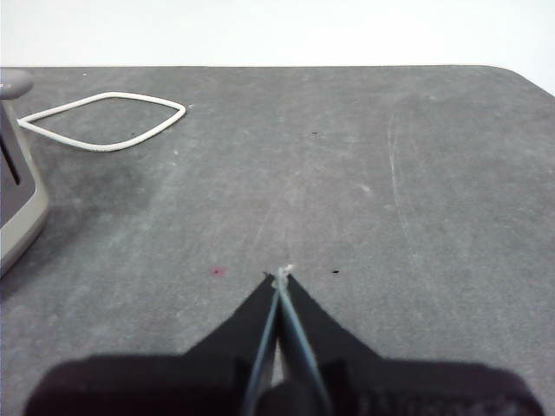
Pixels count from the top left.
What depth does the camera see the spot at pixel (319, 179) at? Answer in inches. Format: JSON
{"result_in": 15.6}

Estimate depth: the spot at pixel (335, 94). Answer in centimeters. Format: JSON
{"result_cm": 59.3}

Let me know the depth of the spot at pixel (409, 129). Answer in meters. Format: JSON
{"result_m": 0.495}

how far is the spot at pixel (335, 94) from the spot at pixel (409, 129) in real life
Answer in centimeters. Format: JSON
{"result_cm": 14.7}

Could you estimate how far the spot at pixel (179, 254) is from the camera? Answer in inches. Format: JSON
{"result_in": 12.1}

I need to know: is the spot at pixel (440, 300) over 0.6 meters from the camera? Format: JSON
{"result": false}

